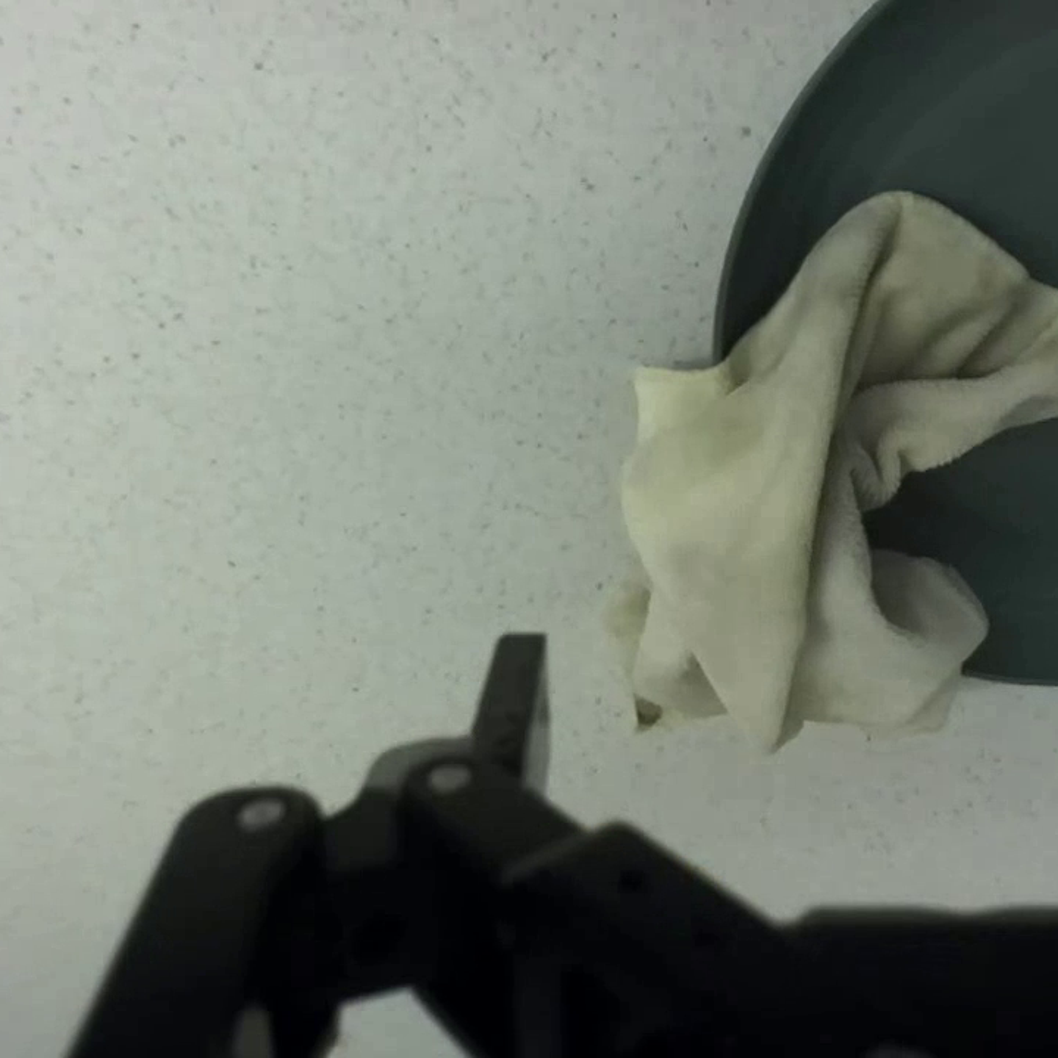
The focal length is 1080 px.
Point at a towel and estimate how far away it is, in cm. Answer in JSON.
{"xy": [761, 516], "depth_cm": 29.0}
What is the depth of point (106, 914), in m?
0.48
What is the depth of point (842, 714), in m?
0.33
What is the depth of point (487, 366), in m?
0.35
